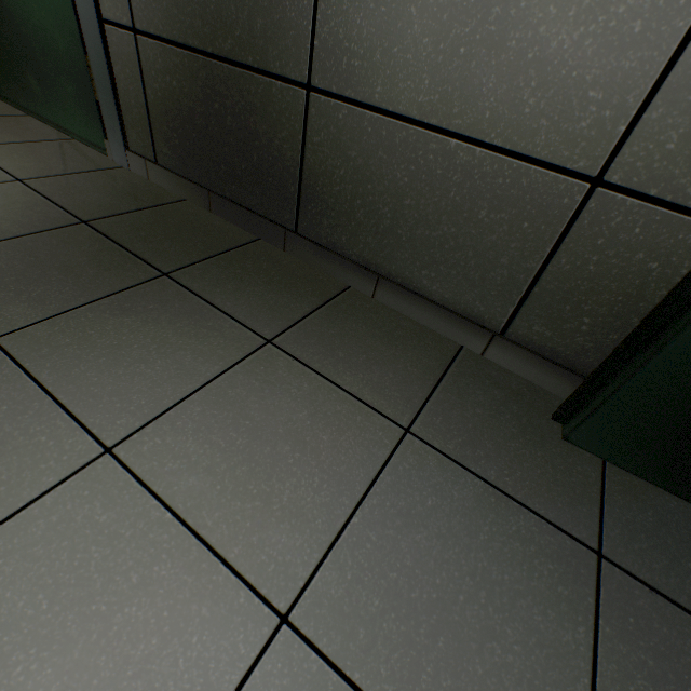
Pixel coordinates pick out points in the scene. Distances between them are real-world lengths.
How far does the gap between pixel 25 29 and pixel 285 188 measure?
1791 millimetres

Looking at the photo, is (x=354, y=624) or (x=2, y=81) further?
(x=2, y=81)

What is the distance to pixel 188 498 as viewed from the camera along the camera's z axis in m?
0.71

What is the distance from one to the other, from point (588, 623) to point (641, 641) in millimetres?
103

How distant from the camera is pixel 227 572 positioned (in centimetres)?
63

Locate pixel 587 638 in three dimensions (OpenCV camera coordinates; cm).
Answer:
(46, 56, 66)

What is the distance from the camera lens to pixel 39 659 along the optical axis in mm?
509

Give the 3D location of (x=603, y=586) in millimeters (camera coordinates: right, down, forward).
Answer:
(547, 513, 734)

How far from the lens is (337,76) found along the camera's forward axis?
1073 millimetres

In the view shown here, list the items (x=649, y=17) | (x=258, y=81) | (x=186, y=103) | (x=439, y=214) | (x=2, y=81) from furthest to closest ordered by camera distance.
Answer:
(x=2, y=81), (x=186, y=103), (x=258, y=81), (x=439, y=214), (x=649, y=17)

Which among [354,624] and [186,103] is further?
[186,103]

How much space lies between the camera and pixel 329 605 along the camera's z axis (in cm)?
62

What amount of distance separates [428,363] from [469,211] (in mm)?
491

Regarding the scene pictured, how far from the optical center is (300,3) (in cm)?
103

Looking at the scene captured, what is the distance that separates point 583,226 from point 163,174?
1830 millimetres

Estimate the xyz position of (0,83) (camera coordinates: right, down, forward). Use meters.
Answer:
(-2.20, -1.67, 2.20)

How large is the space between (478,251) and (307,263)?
0.71 meters

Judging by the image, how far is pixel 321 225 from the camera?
1380 millimetres

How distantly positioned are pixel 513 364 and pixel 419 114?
0.84 meters

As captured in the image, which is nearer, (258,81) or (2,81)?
(258,81)

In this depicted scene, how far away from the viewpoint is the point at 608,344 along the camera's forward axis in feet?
3.35

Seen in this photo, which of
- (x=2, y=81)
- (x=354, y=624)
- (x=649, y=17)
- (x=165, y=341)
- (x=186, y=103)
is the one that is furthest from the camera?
(x=2, y=81)

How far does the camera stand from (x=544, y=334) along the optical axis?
1.11 meters
